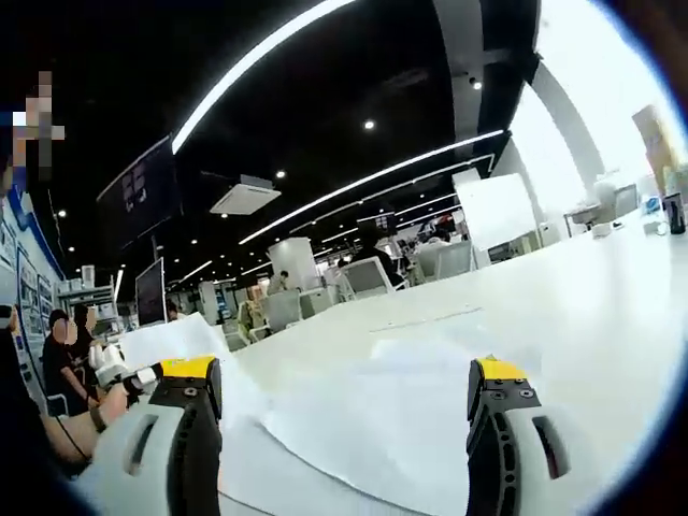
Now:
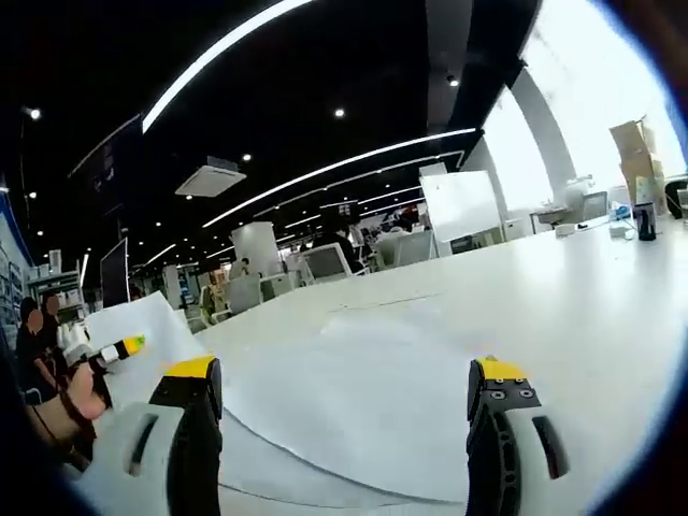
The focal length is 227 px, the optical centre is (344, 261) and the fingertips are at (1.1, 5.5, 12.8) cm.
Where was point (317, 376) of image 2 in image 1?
[364, 401]
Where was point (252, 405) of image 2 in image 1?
[297, 430]
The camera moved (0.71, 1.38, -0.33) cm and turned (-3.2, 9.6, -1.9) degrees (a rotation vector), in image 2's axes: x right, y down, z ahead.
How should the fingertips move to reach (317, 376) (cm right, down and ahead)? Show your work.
Match in image 1: (364, 401)
Lens distortion: too large to triangulate
Depth ≈ 25.8 cm
Right of the camera ≈ -3.4 cm
Down from the camera ≈ 14.5 cm
From the fingertips = (right, down, depth) − fingertips = (-3.4, 14.5, 25.8) − (1.1, 5.5, 12.8) = (-4.5, 9.0, 13.0) cm
Between the fingers? no
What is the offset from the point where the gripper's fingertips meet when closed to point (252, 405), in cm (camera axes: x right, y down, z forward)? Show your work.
Match in image 1: (297, 430)
Lens distortion: too large to triangulate
Depth ≈ 20.6 cm
Right of the camera ≈ -10.6 cm
Down from the camera ≈ 16.6 cm
From the fingertips = (right, down, depth) − fingertips = (-10.6, 16.6, 20.6) − (1.1, 5.5, 12.8) = (-11.7, 11.1, 7.8) cm
Between the fingers? no
